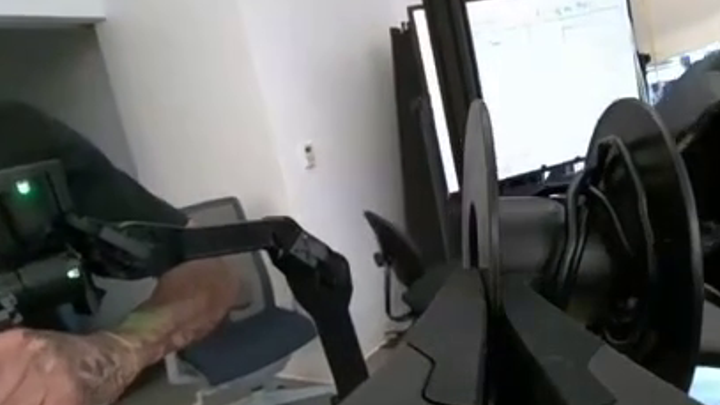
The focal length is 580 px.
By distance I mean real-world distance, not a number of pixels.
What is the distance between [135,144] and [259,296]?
1270 mm

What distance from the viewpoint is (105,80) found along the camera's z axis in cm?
339.7

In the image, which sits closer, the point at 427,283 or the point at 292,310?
the point at 427,283

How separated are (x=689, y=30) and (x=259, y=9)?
2.16 metres

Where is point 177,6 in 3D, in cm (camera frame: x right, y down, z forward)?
(-88.6, -96.9, 292.7)

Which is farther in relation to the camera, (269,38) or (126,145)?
(126,145)

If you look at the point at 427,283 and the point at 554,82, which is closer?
the point at 427,283

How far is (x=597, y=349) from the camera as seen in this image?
2.72 inches

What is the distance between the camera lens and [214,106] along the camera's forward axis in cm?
294.1

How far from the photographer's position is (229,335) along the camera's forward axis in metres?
2.60

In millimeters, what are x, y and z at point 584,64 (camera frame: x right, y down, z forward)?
(1129, -693, 2743)

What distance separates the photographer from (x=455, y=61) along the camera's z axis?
0.57 m

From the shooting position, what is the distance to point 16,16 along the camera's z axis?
9.745 ft

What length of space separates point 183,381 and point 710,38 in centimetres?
296.7

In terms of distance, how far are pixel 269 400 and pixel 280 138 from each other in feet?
3.96

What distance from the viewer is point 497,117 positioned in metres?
2.71

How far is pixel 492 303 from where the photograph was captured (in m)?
0.09
